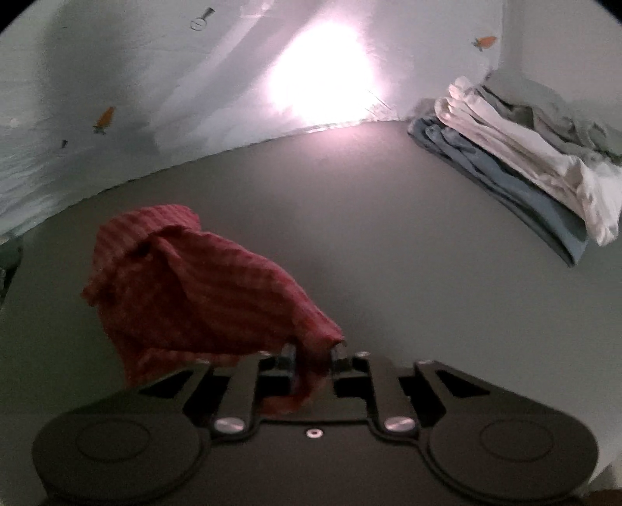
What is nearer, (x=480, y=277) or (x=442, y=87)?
(x=480, y=277)

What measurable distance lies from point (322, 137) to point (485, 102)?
311 mm

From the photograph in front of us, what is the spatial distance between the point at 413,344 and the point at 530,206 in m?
0.266

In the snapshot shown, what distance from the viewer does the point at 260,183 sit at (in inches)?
17.25

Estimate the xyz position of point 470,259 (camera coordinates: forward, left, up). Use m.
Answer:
(0.309, -0.182, 0.011)

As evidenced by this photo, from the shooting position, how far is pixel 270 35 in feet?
1.321

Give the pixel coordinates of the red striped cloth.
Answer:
(187,280)

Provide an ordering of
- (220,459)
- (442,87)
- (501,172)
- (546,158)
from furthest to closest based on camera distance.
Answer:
(442,87) → (501,172) → (546,158) → (220,459)

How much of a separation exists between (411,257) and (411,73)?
47.9cm

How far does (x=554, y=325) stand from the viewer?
239 mm

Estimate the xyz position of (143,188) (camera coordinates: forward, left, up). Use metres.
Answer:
(0.491, 0.354, 0.161)

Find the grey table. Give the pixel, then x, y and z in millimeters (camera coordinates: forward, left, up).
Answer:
(389,241), at (337, -85, 31)

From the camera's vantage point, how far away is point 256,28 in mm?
385

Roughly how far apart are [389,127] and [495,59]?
402mm

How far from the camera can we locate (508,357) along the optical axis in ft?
0.762

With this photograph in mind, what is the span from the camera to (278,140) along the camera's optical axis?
20.86 inches

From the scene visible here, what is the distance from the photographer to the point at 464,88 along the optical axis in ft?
1.258

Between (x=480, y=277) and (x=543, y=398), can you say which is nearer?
(x=543, y=398)

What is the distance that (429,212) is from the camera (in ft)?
1.193
